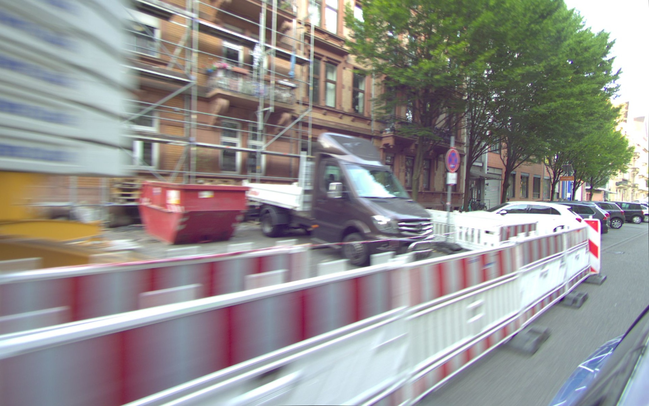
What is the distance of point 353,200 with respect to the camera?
282 inches

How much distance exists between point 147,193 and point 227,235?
2.60m

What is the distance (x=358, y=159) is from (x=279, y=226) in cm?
338

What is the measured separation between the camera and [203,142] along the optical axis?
11614mm

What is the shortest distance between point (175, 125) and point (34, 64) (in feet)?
34.0

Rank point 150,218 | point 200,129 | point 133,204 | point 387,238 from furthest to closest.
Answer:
1. point 200,129
2. point 133,204
3. point 150,218
4. point 387,238

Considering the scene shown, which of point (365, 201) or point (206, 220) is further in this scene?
point (206, 220)

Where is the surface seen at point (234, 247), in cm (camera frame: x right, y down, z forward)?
(-203, 111, 795)

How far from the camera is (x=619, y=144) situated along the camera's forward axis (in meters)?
30.8

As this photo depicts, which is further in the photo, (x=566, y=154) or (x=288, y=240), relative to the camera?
(x=566, y=154)

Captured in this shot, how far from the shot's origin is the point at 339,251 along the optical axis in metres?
8.46

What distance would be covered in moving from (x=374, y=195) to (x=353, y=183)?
522 mm

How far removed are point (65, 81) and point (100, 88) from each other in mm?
304

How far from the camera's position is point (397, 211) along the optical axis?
6.75 meters

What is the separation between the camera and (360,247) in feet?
23.2

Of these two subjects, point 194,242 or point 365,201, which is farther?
point 194,242

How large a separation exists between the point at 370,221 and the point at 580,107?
12.2 m

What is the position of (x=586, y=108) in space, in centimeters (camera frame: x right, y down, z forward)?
(1151, -377, 1447)

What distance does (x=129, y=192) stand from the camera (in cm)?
1032

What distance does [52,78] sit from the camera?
242cm

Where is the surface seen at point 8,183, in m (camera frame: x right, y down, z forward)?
(-2.09, -0.10, 2.25)

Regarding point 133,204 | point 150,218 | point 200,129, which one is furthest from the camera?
point 200,129

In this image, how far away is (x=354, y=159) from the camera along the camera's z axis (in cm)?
777
